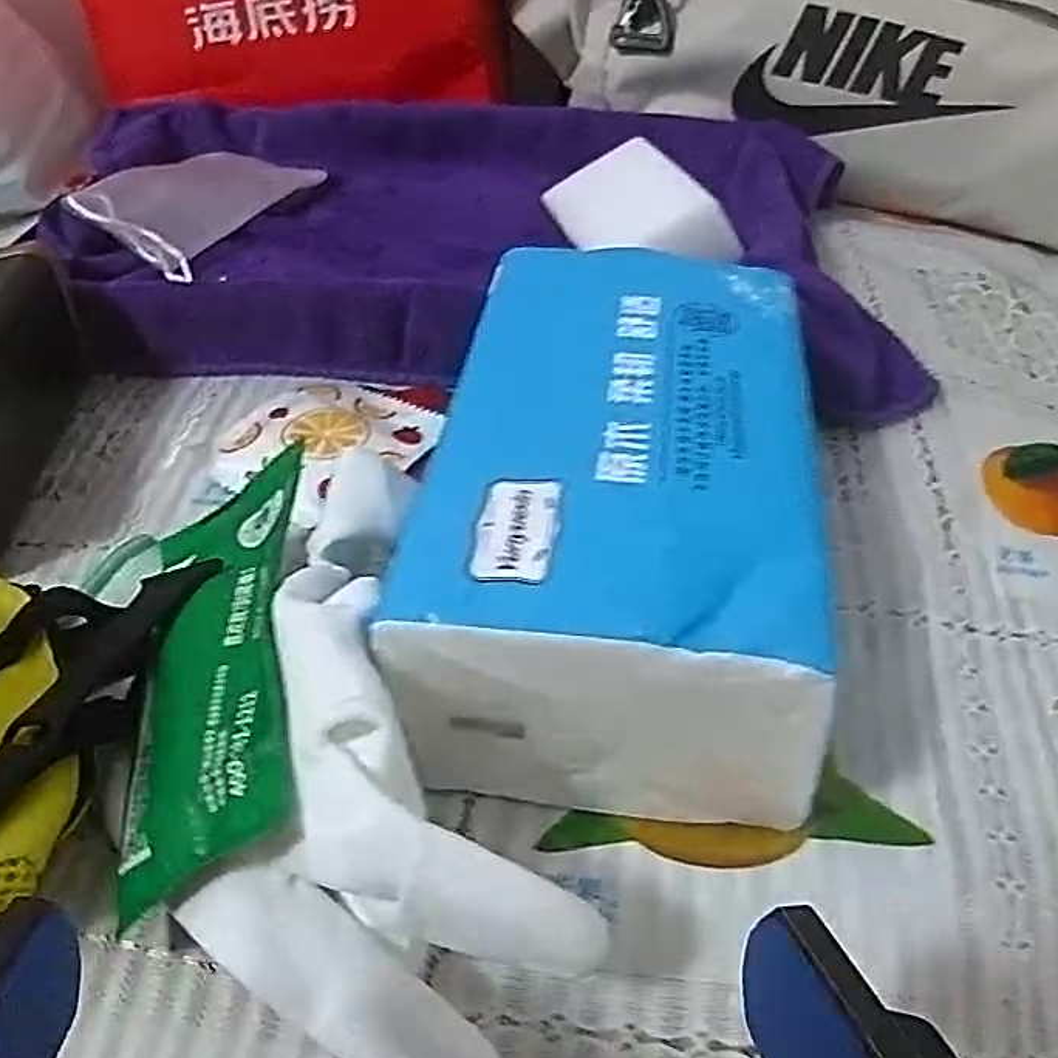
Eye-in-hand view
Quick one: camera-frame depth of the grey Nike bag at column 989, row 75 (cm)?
~32.9 cm
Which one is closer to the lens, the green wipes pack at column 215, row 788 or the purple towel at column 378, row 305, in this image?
the green wipes pack
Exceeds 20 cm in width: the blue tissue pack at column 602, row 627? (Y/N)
N
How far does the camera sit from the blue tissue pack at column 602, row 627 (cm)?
~16.5 cm
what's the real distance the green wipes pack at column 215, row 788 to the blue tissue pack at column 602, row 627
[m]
~0.077 m
